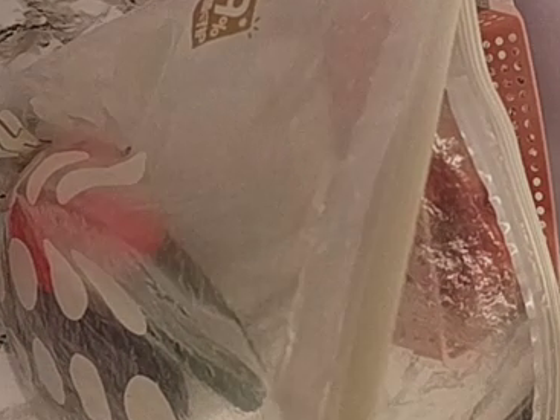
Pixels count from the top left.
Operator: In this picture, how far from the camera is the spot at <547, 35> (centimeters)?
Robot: 61.8
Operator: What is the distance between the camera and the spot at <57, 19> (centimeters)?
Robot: 28.6
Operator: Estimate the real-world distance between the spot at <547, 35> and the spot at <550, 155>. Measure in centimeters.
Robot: 17.1
